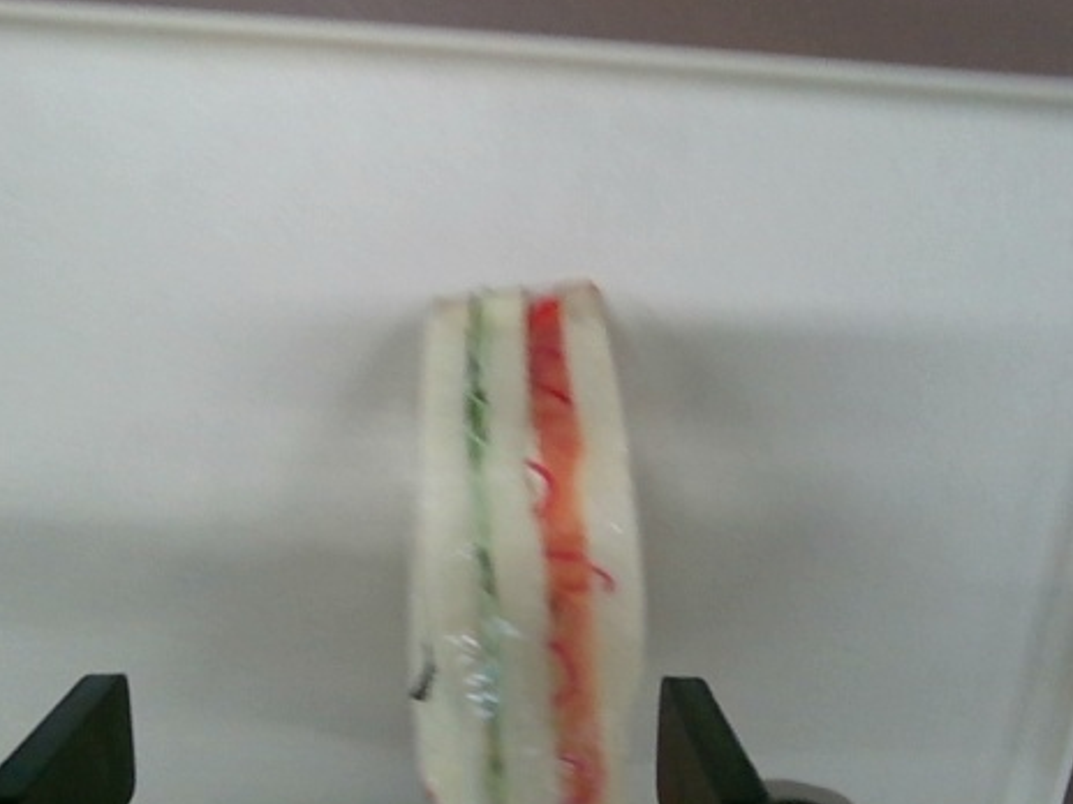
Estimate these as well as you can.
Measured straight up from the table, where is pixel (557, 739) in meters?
0.076

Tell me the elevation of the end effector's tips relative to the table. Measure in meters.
0.109

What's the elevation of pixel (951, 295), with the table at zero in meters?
0.000

